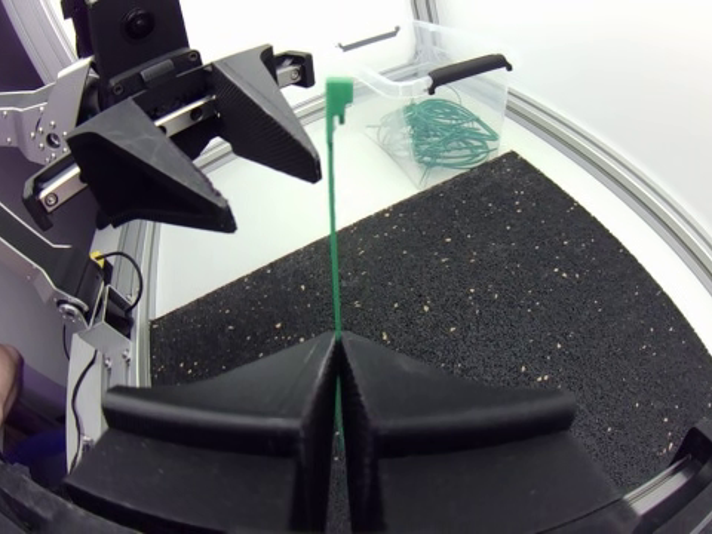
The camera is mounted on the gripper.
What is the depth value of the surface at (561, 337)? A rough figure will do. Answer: 28 cm
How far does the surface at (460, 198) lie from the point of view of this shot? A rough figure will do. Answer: 42 cm
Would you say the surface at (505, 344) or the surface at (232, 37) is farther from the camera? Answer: The surface at (232, 37)
